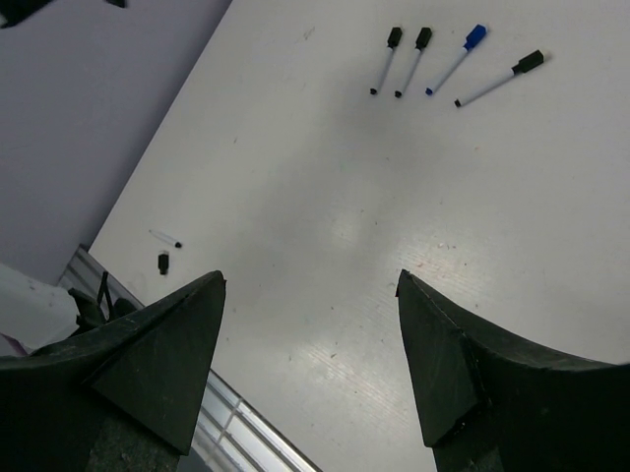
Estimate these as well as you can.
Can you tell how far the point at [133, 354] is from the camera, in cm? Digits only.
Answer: 8.1
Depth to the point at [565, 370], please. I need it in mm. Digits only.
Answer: 55
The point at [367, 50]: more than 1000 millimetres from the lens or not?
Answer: No.
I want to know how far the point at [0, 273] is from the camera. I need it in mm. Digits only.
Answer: 394
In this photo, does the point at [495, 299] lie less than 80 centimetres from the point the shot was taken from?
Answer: Yes.
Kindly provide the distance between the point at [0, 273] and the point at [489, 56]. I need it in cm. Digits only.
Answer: 60.5
